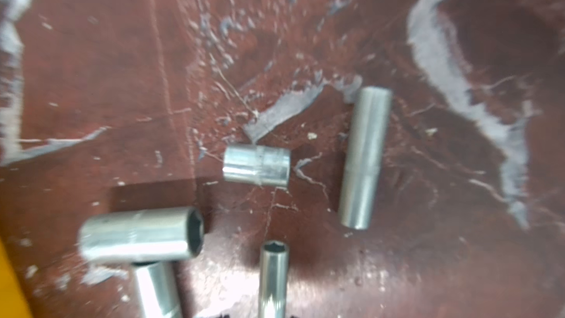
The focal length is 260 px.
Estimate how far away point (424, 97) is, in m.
0.095
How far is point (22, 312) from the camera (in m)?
0.133
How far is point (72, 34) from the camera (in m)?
0.107
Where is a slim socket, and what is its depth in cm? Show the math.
Location: (370, 115)
Endpoints: (346, 154), (381, 160)
Apparent span = √((381 − 346)² + (160 − 154)²) = 36 px
Physical span ≈ 1.2 cm
Distance = focal length × physical span ÷ apparent span = 260 × 1.2 ÷ 36 = 8.7 cm
